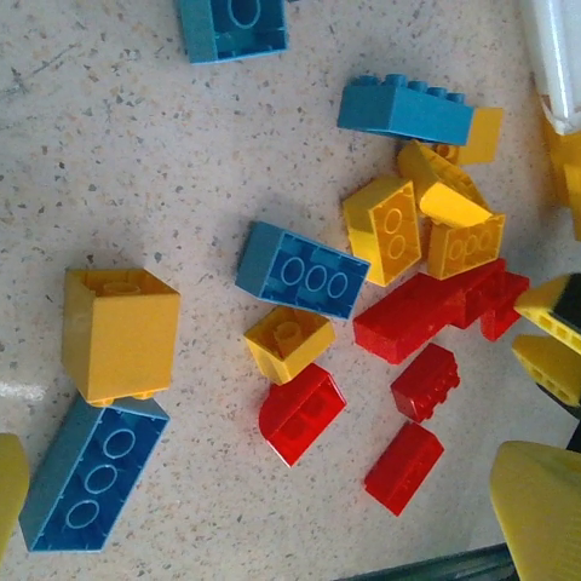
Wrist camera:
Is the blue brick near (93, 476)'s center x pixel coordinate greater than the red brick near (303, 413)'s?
No
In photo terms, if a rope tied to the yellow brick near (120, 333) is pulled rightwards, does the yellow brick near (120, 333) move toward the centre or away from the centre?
Toward the centre
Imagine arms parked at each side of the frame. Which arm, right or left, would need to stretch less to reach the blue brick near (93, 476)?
Left
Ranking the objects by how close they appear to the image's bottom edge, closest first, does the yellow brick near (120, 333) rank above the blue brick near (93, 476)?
No
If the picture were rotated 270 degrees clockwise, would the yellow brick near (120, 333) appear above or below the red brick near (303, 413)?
Below
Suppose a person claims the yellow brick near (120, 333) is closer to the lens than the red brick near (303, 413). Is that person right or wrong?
Right
